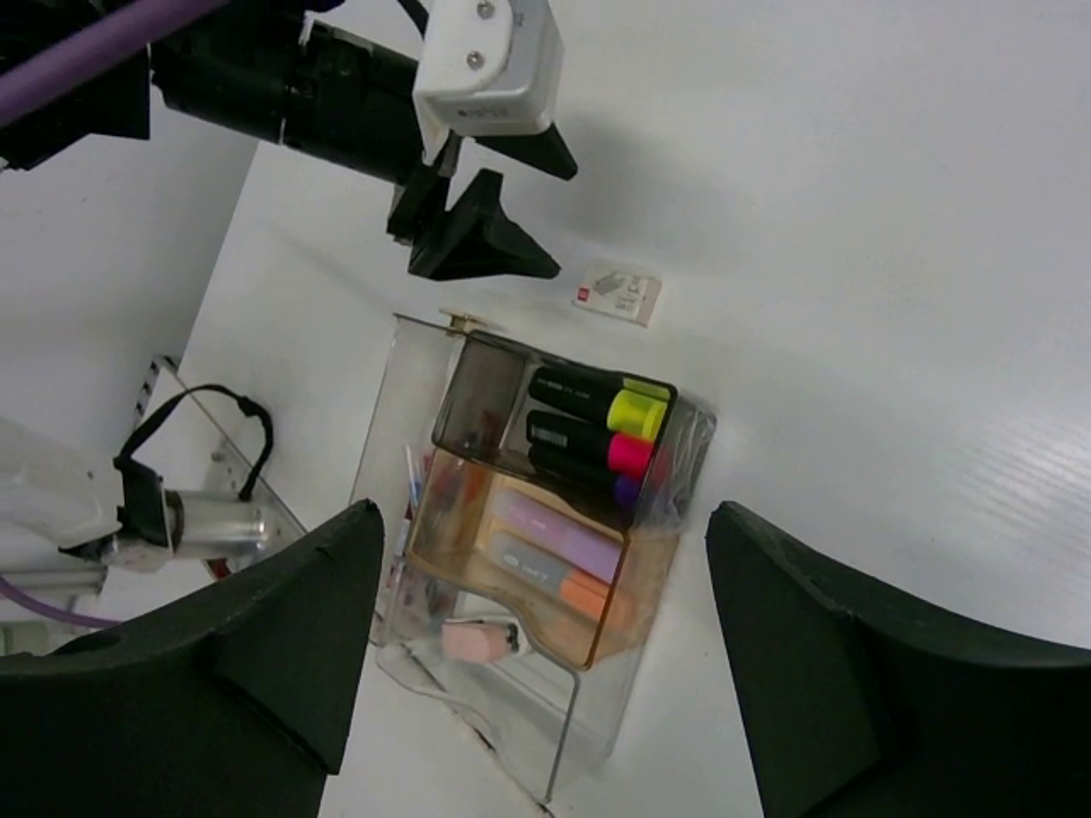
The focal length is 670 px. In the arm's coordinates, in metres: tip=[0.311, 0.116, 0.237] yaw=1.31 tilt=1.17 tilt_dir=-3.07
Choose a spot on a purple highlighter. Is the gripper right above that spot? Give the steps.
Purple highlighter: pixel (558, 535)
Where the gripper would land: (844, 532)
Offset right in the image ~ -0.171 m
Offset up in the image ~ 0.002 m
Image right, in the arm's axes = (cos(yaw), sin(yaw)) = (cos(1.31), sin(1.31)) = (0.258, 0.966)
Image up, in the arm's axes = (-sin(yaw), cos(yaw)) = (-0.966, 0.258)
Move = offset right * image right + offset up * image up = -0.171 * (0.258, 0.966) + 0.002 * (-0.966, 0.258) = (-0.046, -0.165) m
New position = tip + move = (0.311, 0.116) + (-0.046, -0.165) = (0.265, -0.049) m
Distance to move = sqrt((-0.046)**2 + (-0.165)**2) = 0.171 m
Lined up (within 0.02 m)? 0.171 >= 0.02, so no
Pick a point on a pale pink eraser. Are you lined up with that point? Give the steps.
Pale pink eraser: pixel (479, 643)
Where the gripper would land: (844, 532)
Offset right in the image ~ -0.221 m
Offset up in the image ~ -0.066 m
Image right, in the arm's axes = (cos(yaw), sin(yaw)) = (cos(1.31), sin(1.31)) = (0.258, 0.966)
Image up, in the arm's axes = (-sin(yaw), cos(yaw)) = (-0.966, 0.258)
Move = offset right * image right + offset up * image up = -0.221 * (0.258, 0.966) + (-0.066) * (-0.966, 0.258) = (0.007, -0.231) m
New position = tip + move = (0.311, 0.116) + (0.007, -0.231) = (0.318, -0.115) m
Distance to move = sqrt(0.007**2 + (-0.231)**2) = 0.231 m
Lined up (within 0.02 m)? 0.231 >= 0.02, so no
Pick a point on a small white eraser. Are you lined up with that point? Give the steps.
Small white eraser: pixel (619, 290)
Where the gripper would land: (844, 532)
Offset right in the image ~ -0.120 m
Offset up in the image ~ 0.156 m
Image right, in the arm's axes = (cos(yaw), sin(yaw)) = (cos(1.31), sin(1.31)) = (0.258, 0.966)
Image up, in the arm's axes = (-sin(yaw), cos(yaw)) = (-0.966, 0.258)
Move = offset right * image right + offset up * image up = -0.120 * (0.258, 0.966) + 0.156 * (-0.966, 0.258) = (-0.182, -0.076) m
New position = tip + move = (0.311, 0.116) + (-0.182, -0.076) = (0.129, 0.040) m
Distance to move = sqrt((-0.182)**2 + (-0.076)**2) = 0.197 m
Lined up (within 0.02 m)? 0.197 >= 0.02, so no
